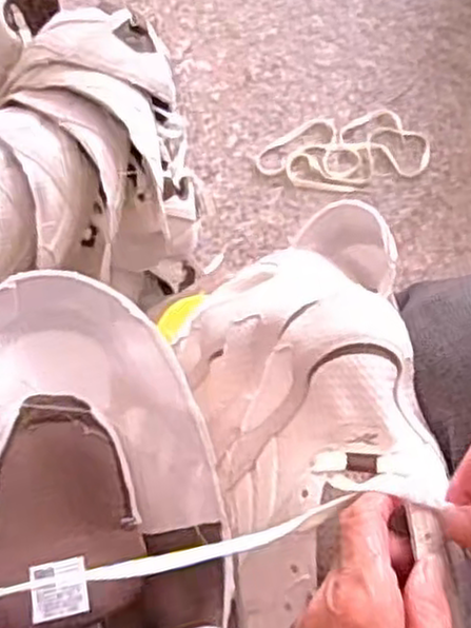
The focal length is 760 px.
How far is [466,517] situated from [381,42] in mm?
831

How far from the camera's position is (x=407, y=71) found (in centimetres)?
100.3

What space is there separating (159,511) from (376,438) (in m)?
0.125

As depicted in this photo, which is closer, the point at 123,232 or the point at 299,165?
the point at 123,232

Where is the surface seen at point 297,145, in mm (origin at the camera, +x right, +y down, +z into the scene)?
(83, -224, 993)

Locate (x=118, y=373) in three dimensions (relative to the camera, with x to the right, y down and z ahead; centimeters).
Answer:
(-6.1, 3.1, 42.2)

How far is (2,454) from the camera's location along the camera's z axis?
404 millimetres

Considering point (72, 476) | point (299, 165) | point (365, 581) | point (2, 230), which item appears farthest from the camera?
point (299, 165)

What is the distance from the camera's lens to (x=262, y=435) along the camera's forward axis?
0.405m

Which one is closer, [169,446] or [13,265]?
[169,446]

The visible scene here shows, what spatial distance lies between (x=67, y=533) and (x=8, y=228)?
11.94 inches

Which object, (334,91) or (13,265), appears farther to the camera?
(334,91)

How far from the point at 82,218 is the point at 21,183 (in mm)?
68

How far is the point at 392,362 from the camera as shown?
1.248 ft

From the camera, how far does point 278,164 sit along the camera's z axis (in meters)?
0.989

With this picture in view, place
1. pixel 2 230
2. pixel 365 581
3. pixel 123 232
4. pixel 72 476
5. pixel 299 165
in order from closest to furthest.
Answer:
pixel 365 581, pixel 72 476, pixel 2 230, pixel 123 232, pixel 299 165

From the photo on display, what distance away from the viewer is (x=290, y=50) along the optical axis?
105.0 centimetres

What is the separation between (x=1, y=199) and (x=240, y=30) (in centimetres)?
58.0

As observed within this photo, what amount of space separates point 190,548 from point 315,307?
140mm

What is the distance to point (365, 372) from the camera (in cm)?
37.5

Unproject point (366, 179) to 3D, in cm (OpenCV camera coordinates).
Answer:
(16.9, -17.4, 96.0)

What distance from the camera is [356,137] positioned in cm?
98.5

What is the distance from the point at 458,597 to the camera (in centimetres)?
36.7
